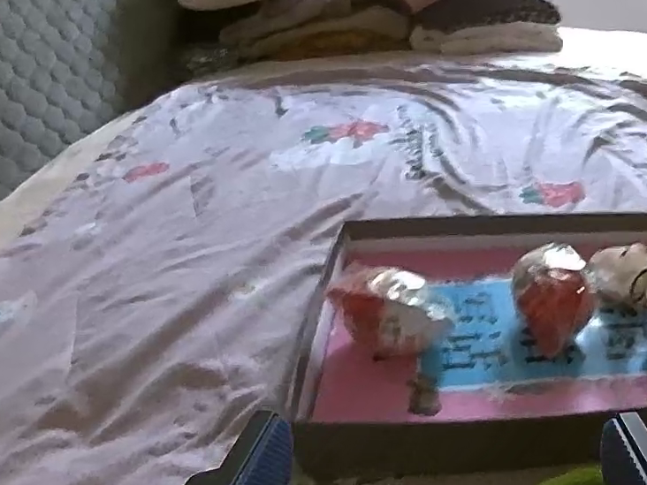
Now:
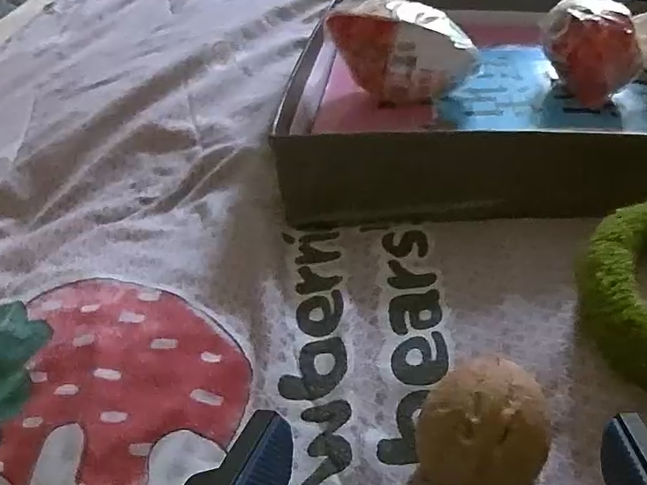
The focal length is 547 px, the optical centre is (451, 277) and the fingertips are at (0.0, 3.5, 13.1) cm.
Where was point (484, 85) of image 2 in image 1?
[463, 331]
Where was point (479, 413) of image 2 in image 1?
out of view
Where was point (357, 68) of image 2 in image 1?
[354, 330]
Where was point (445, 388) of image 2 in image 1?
out of view
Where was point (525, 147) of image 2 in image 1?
[478, 430]
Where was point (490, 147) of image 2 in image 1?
[451, 433]
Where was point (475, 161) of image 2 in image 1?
[441, 439]
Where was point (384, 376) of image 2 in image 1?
out of view
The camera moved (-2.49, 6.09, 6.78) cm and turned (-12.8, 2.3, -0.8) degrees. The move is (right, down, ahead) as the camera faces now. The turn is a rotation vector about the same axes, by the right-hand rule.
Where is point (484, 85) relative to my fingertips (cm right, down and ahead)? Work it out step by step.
In image 1: (463, 331)
Lens distortion: too large to triangulate
Depth by eye ≈ 28.7 cm
Right of the camera ≈ 1.8 cm
Down from the camera ≈ -10.5 cm
From the fingertips = (right, down, depth) − fingertips = (1.8, -10.5, 28.7) − (0.0, 3.5, 13.1) = (1.8, -14.0, 15.6) cm
Would the fingertips close on that exact spot? no
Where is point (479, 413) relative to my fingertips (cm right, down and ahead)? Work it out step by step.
In image 1: out of view, so can't triangulate
Depth by eye ≈ 11.8 cm
Right of the camera = (x − centre x) × depth ÷ focal length = (479 − 451) × 11.8 ÷ 547 = 0.6 cm
Down from the camera = (y − centre y) × depth ÷ focal length = (413 − 277) × 11.8 ÷ 547 = 2.9 cm
From the fingertips = (right, down, depth) − fingertips = (0.6, 2.9, 11.8) − (0.0, 3.5, 13.1) = (0.6, -0.6, -1.3) cm
Would the fingertips close on that exact spot? yes
